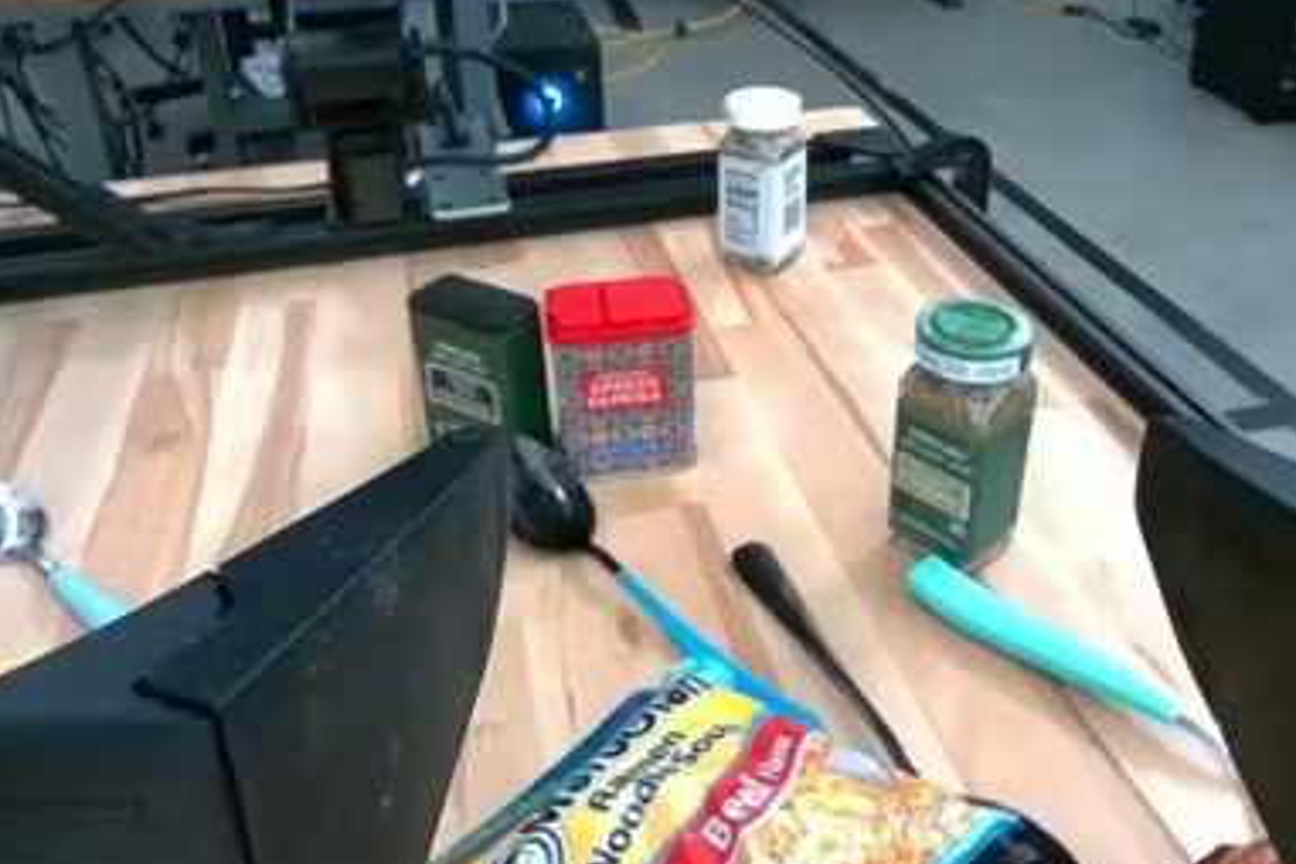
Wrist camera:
check: width of the green-lidded jar at pixel (967,399) < 100 millimetres?
[a] Yes [b] No

[a] Yes

Work out how far the packet is from the camera's viewpoint.
[a] 162 millimetres [b] 300 millimetres [c] 47 millimetres [d] 88 millimetres

[b] 300 millimetres

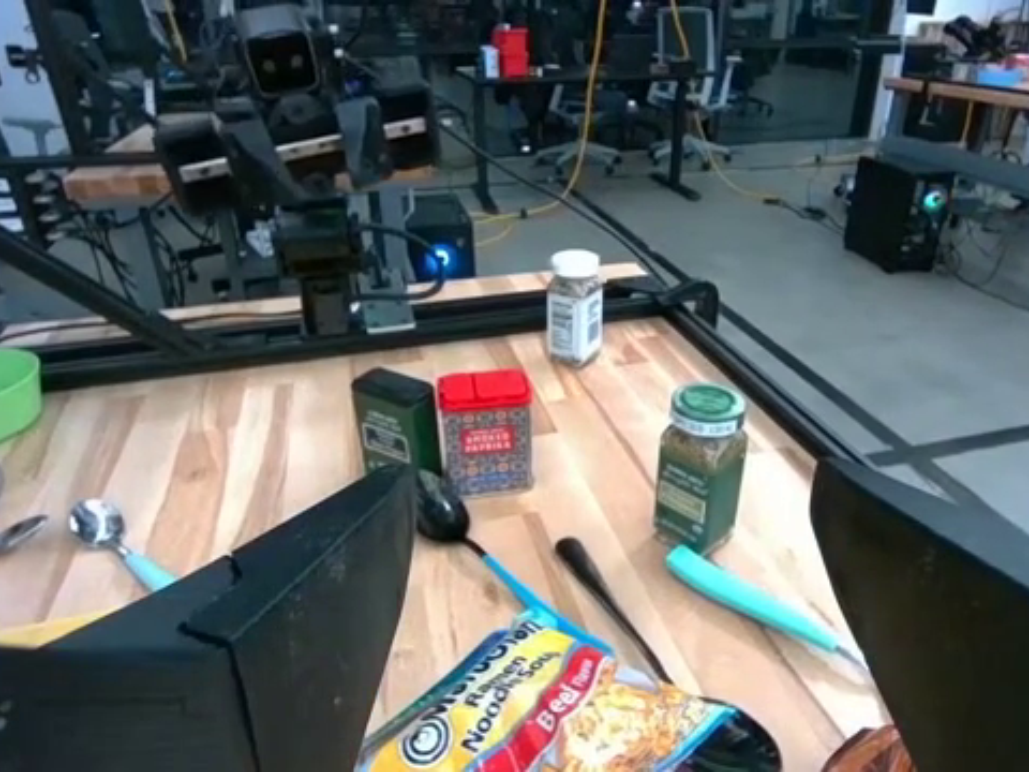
check: width of the small spice jar at pixel (485,397) < 110 millimetres?
[a] Yes [b] No

[a] Yes

Work out how far the small spice jar at pixel (485,397) is from the camera's viewpoint.
[a] 483 millimetres [b] 884 millimetres [c] 264 millimetres [d] 1619 millimetres

[a] 483 millimetres

